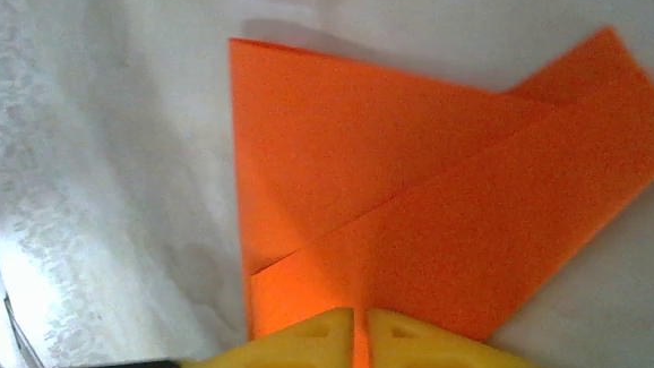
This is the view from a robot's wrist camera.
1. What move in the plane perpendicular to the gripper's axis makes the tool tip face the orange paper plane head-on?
1.1 centimeters right and 3.5 centimeters up.
